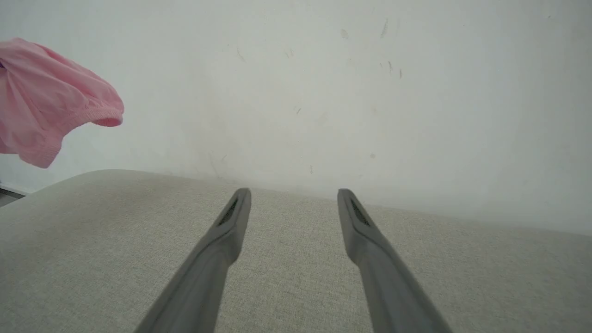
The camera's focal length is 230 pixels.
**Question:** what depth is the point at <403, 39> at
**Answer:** The camera is 35 cm from the point at <403, 39>.

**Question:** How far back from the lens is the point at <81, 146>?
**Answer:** That's 77 cm.

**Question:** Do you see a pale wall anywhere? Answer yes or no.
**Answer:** Yes

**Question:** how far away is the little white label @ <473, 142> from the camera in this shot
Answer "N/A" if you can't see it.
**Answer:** N/A

